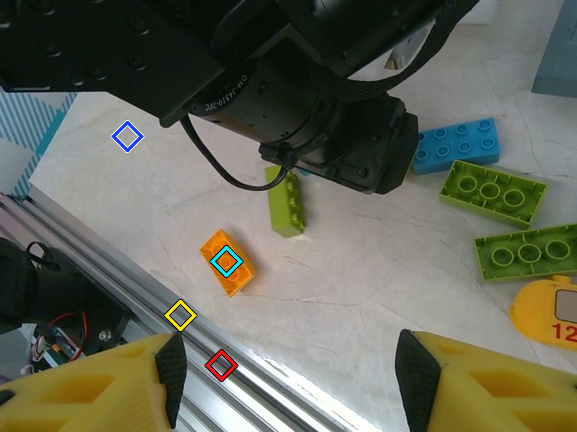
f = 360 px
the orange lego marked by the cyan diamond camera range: 13.7 inches
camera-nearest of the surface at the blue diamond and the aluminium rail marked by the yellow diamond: The aluminium rail marked by the yellow diamond
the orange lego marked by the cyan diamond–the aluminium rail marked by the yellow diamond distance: 3.3 inches
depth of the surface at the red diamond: 13.3 inches
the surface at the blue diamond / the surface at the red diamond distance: 13.8 inches
